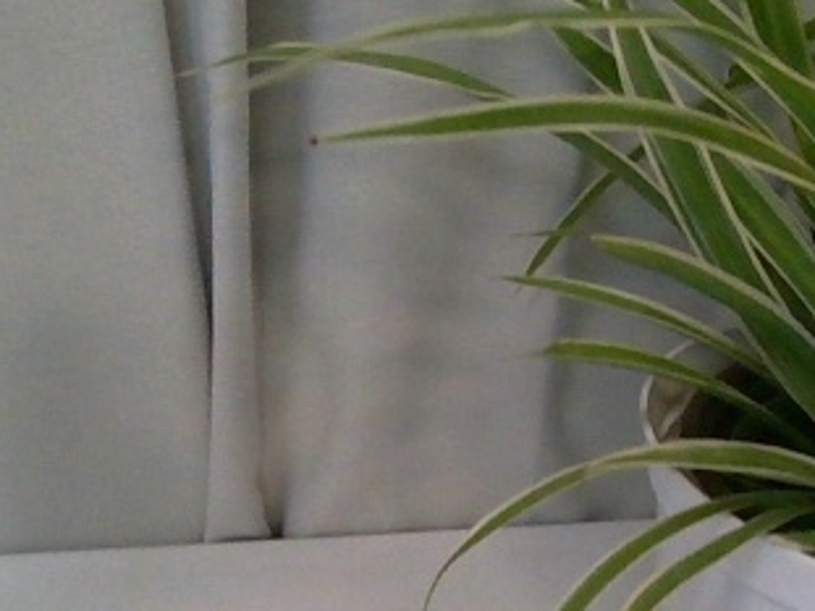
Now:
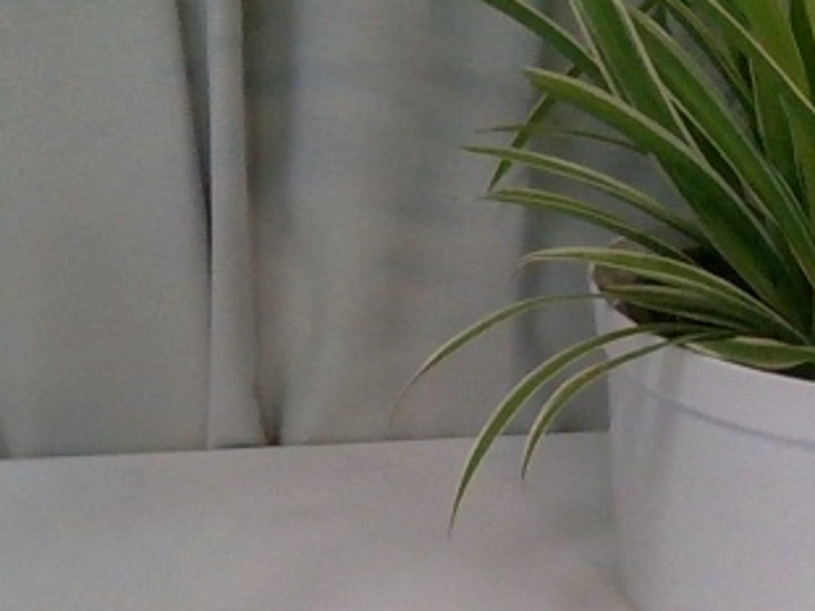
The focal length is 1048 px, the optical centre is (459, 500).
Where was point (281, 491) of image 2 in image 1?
[288, 598]
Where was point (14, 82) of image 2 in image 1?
out of view
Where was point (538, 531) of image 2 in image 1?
out of view
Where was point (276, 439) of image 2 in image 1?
[280, 530]
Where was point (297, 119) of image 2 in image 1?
[309, 208]
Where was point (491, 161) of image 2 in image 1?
[522, 248]
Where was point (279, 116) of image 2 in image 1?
[289, 205]
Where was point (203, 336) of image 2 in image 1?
[202, 435]
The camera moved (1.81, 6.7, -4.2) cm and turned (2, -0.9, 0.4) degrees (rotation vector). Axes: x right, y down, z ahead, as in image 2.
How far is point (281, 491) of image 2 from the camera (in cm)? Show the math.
Match in image 1: (288, 598)
Lens distortion: small
Corrected for the turn = (288, 598) rotated by (-2, 0.9, -0.4) degrees = (305, 636)
Parallax in y = 636 - 491 = 145 px
Pixels from centre = 636 - 500 = 136 px
Depth = (focal length * move down - pixels from centre * move ahead) / parallax = (1048 * 6.7 - 136 * (-4.2)) / 145 = (7021.6 - (-571.2)) / 145 = 7592.8 / 145 = 52.4 cm
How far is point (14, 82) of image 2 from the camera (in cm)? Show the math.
Match in image 1: out of view, so can't triangulate
Depth by eye: about 42.1 cm
